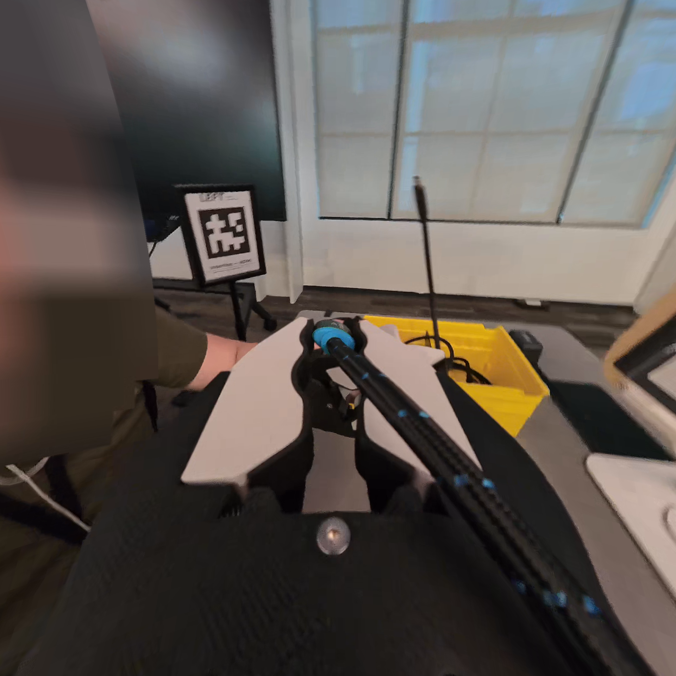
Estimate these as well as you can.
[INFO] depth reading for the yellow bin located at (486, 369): 595 millimeters
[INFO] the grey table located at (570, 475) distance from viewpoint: 396 millimeters
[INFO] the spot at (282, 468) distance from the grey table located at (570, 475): 497 millimeters
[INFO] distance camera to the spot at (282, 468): 69 millimeters
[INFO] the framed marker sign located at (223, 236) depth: 933 millimeters
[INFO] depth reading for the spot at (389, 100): 2391 millimeters
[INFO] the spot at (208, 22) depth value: 1139 millimeters
